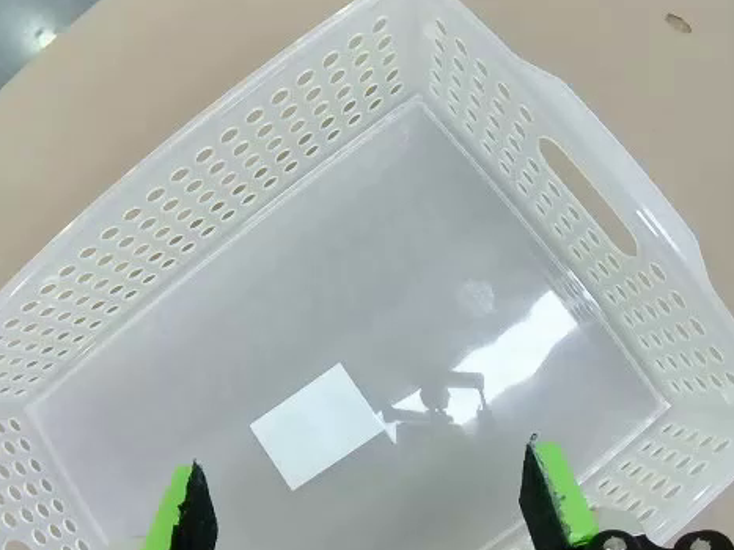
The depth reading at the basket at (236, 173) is 23 centimeters.
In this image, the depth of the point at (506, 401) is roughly 23 centimeters.
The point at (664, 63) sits 25 centimeters from the camera.
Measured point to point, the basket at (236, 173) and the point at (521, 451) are 17 centimeters apart.
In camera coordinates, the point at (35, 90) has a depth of 29 centimeters.
